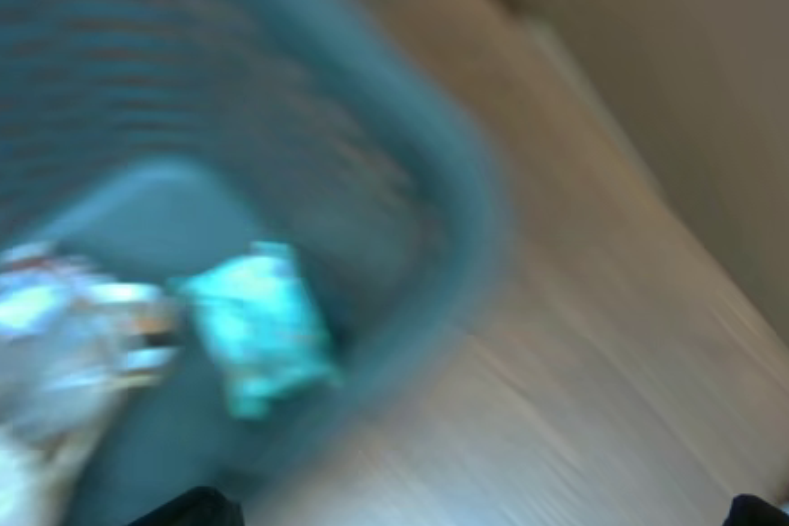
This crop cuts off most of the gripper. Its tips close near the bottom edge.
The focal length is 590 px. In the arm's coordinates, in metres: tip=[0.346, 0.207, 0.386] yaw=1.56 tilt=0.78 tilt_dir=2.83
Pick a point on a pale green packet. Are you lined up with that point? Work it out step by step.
Pale green packet: pixel (263, 334)
Going straight down, the gripper lands at: (332, 488)
Gap right in the image ≈ -0.059 m
Gap up in the image ≈ 0.107 m
Image right, in the arm's axes = (cos(yaw), sin(yaw)) = (cos(1.56), sin(1.56)) = (0.011, 1.000)
Image up, in the arm's axes = (-sin(yaw), cos(yaw)) = (-1.000, 0.011)
Move = gap right · image right + gap up · image up = -0.059 · (0.011, 1.000) + 0.107 · (-1.000, 0.011) = (-0.108, -0.058) m
New position = tip + move = (0.346, 0.207) + (-0.108, -0.058) = (0.238, 0.149) m
Length of the move = √((-0.108)² + (-0.058)²) = 0.123 m
Lined up (within 0.02 m)? 0.123 ≥ 0.02, so no
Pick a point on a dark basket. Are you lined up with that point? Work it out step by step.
Dark basket: pixel (152, 125)
Going straight down, the gripper lands at: (332, 488)
Gap right in the image ≈ -0.150 m
Gap up in the image ≈ 0.252 m
Image right, in the arm's axes = (cos(yaw), sin(yaw)) = (cos(1.56), sin(1.56)) = (0.011, 1.000)
Image up, in the arm's axes = (-sin(yaw), cos(yaw)) = (-1.000, 0.011)
Move = gap right · image right + gap up · image up = -0.150 · (0.011, 1.000) + 0.252 · (-1.000, 0.011) = (-0.254, -0.147) m
New position = tip + move = (0.346, 0.207) + (-0.254, -0.147) = (0.092, 0.060) m
Length of the move = √((-0.254)² + (-0.147)²) = 0.293 m
Lined up (within 0.02 m)? 0.293 ≥ 0.02, so no
